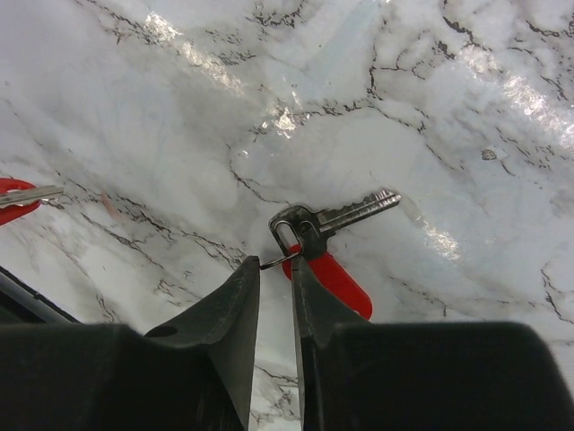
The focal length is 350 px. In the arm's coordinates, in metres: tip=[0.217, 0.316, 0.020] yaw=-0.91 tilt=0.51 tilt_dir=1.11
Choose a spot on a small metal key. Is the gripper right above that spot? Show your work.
Small metal key: pixel (314, 228)
Where the gripper would land: (279, 255)
Gap right in the image ≈ 0.016 m
Gap up in the image ≈ 0.016 m
Image right, in the arm's axes = (cos(yaw), sin(yaw)) = (cos(-0.91), sin(-0.91)) = (0.614, -0.790)
Image up, in the arm's axes = (-sin(yaw), cos(yaw)) = (0.790, 0.614)
Move = gap right × image right + gap up × image up = 0.016 × (0.614, -0.790) + 0.016 × (0.790, 0.614) = (0.022, -0.003) m
Goal = tip + move = (0.217, 0.316) + (0.022, -0.003) = (0.239, 0.313) m
Length of the move = √(0.022² + (-0.003)²) = 0.022 m
Lined up (within 0.02 m)? 0.022 ≥ 0.02, so no
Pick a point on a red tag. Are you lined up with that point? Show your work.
Red tag: pixel (334, 277)
Where the gripper would land: (279, 255)
Gap right in the image ≈ 0.025 m
Gap up in the image ≈ -0.007 m
Image right, in the arm's axes = (cos(yaw), sin(yaw)) = (cos(-0.91), sin(-0.91)) = (0.614, -0.790)
Image up, in the arm's axes = (-sin(yaw), cos(yaw)) = (0.790, 0.614)
Move = gap right × image right + gap up × image up = 0.025 × (0.614, -0.790) + (-0.007) × (0.790, 0.614) = (0.010, -0.024) m
Goal = tip + move = (0.217, 0.316) + (0.010, -0.024) = (0.227, 0.292) m
Length of the move = √(0.010² + (-0.024)²) = 0.026 m
Lined up (within 0.02 m)? 0.026 ≥ 0.02, so no
